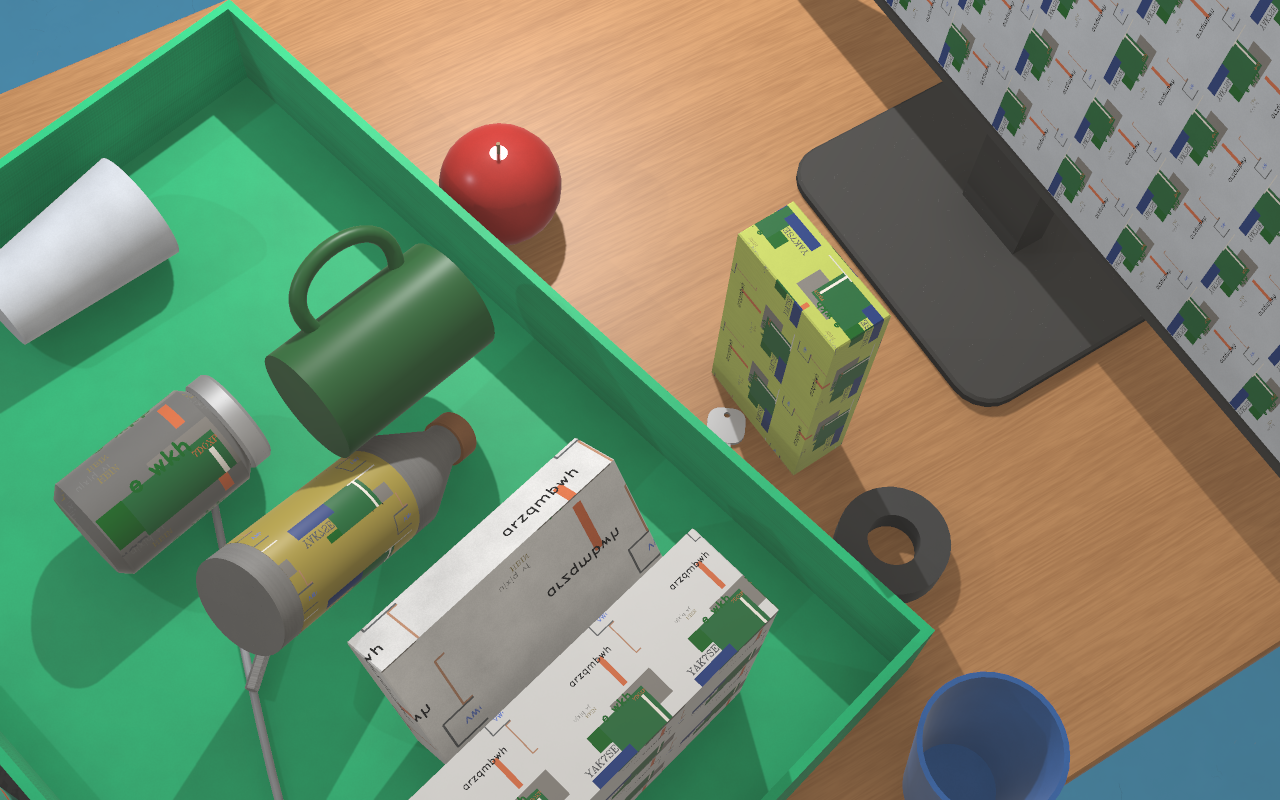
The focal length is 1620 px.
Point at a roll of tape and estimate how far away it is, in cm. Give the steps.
Location: (906, 519)
Edges: (856, 497), (941, 574)
Span in pixels = sqrt((941 - 856)^2 + (574 - 497)^2) = 115 px
True span: about 6.8 cm
Distance from the camera = focal length * true span / span in pixels = 1620 * 6.8 / 115 = 95.8 cm
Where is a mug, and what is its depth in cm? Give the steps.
Location: (376, 340)
Edges: (279, 394), (448, 258)
Span in pixels = sqrt((448 - 279)^2 + (394 - 258)^2) = 217 px
True span: about 12.4 cm
Distance from the camera = focal length * true span / span in pixels = 1620 * 12.4 / 217 = 92.6 cm
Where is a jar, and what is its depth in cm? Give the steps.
Location: (162, 474)
Edges: (85, 536), (242, 407)
Span in pixels = sqrt((242 - 85)^2 + (536 - 407)^2) = 203 px
True span: about 11.1 cm
Distance from the camera = focal length * true span / span in pixels = 1620 * 11.1 / 203 = 88.6 cm
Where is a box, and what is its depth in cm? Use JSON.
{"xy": [796, 337], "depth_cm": 88.7}
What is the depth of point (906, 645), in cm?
88.2
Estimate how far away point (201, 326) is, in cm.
102.8
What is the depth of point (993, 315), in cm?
104.9
